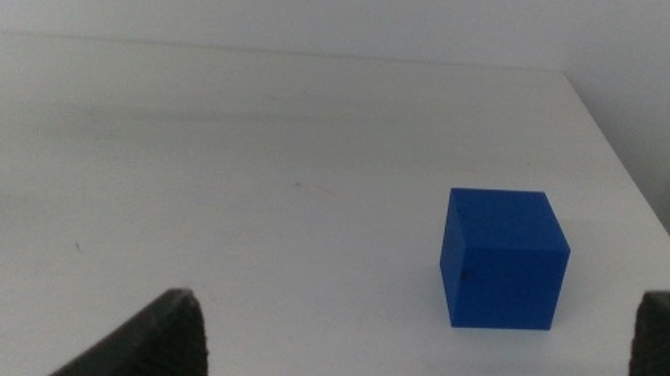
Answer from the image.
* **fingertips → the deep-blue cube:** 0.208 meters.
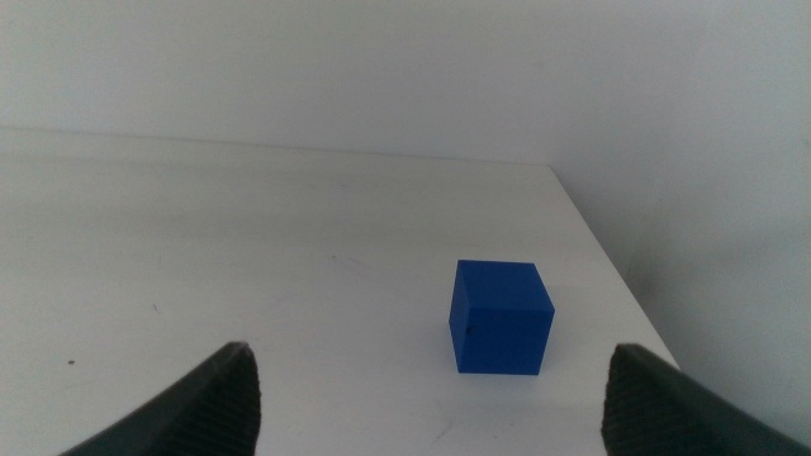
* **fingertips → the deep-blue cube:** 0.209 meters.
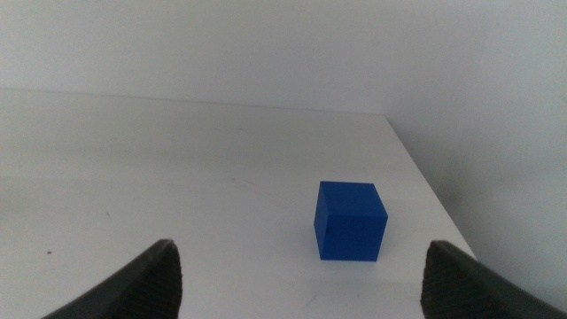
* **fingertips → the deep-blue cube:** 0.209 meters.
